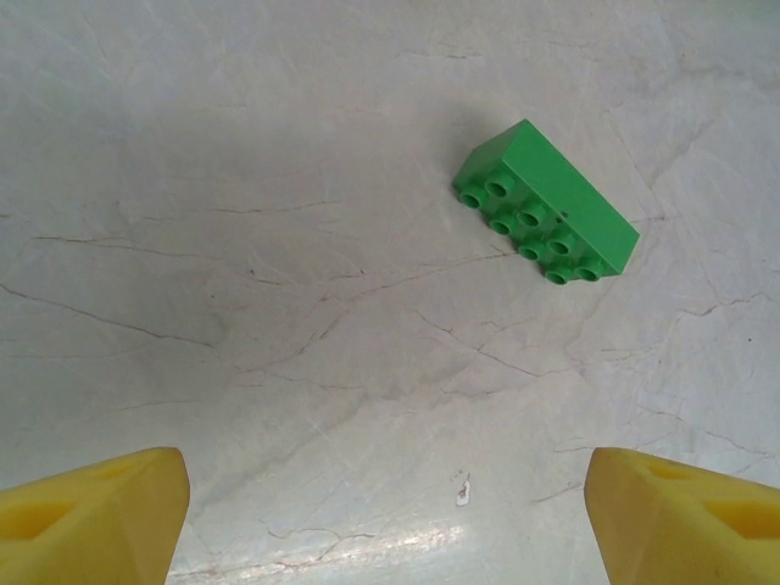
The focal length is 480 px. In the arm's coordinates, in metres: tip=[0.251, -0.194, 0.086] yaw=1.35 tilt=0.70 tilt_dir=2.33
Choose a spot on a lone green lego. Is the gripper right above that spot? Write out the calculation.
Lone green lego: at (547, 202)
Where the gripper would land: (296, 426)
Gap right in the picture ≈ 0.076 m
Gap up in the picture ≈ 0.072 m
Picture right, in the arm's axes = (cos(yaw), sin(yaw)) = (cos(1.35), sin(1.35)) = (0.219, 0.976)
Picture up, in the arm's axes = (-sin(yaw), cos(yaw)) = (-0.976, 0.219)
Move = gap right × picture right + gap up × picture up = 0.076 × (0.219, 0.976) + 0.072 × (-0.976, 0.219) = (-0.054, 0.090) m
Target = tip + move = (0.251, -0.194) + (-0.054, 0.090) = (0.197, -0.104) m
Length of the move = √((-0.054)² + 0.090²) = 0.105 m
Lined up (within 0.02 m)? 0.105 ≥ 0.02, so no
